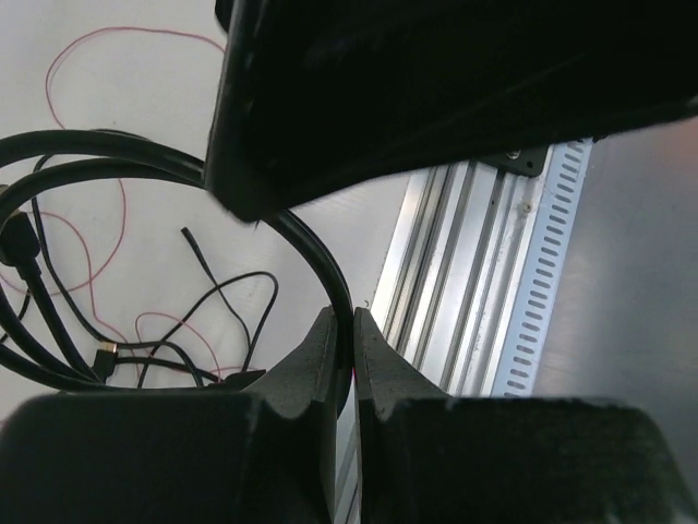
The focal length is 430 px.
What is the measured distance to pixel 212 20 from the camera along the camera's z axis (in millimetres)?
383

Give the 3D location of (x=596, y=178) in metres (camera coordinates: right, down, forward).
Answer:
(0.244, -0.090, 0.423)

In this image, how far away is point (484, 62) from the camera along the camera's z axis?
63 millimetres

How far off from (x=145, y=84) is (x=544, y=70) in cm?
39.2

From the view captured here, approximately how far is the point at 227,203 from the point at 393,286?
312 millimetres

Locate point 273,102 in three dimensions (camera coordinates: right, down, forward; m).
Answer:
(-0.012, -0.026, 0.066)

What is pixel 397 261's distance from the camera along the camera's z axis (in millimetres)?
390

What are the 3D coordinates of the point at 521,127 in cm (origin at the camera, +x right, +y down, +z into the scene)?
(2.6, -2.2, 6.6)

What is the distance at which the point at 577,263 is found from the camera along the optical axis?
1.355ft

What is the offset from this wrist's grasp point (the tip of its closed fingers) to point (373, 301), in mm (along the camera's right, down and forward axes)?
(21, 12, 233)

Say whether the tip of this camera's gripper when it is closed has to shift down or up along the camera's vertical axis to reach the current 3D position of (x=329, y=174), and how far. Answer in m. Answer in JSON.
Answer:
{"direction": "up", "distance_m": 0.034}

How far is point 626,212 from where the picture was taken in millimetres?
425

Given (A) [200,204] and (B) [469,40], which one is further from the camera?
(A) [200,204]

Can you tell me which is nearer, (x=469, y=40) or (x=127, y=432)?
(x=127, y=432)

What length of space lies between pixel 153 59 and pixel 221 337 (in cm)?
25.1

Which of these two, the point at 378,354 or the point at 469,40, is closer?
the point at 469,40

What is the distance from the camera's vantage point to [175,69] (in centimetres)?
37.4

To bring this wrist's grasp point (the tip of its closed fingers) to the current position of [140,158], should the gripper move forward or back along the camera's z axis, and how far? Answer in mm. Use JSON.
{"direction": "back", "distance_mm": 42}

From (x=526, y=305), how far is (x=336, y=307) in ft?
1.051

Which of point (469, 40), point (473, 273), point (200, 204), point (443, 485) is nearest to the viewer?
point (443, 485)

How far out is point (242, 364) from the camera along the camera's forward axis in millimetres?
361

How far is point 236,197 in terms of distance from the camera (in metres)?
0.080

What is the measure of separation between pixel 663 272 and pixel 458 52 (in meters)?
0.471

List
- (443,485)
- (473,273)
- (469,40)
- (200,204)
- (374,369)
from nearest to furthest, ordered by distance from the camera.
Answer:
(443,485) < (469,40) < (374,369) < (200,204) < (473,273)

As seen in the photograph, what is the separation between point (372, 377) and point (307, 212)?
0.307 metres

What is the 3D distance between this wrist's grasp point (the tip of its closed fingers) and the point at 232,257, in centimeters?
24.1

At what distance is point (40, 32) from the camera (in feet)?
1.182
